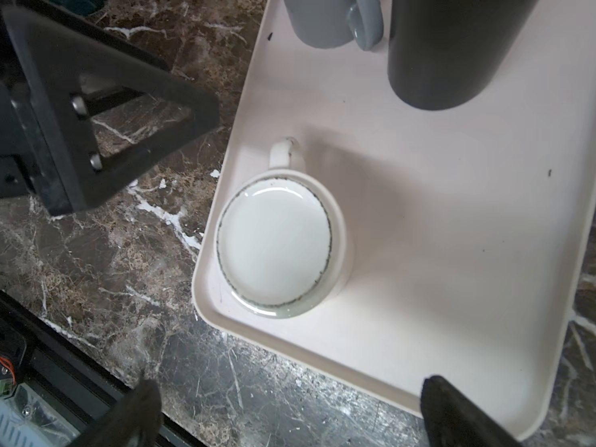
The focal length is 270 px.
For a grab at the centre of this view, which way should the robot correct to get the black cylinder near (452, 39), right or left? right
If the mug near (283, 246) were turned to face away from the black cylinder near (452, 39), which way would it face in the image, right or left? left
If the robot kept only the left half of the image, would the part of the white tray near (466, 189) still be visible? no
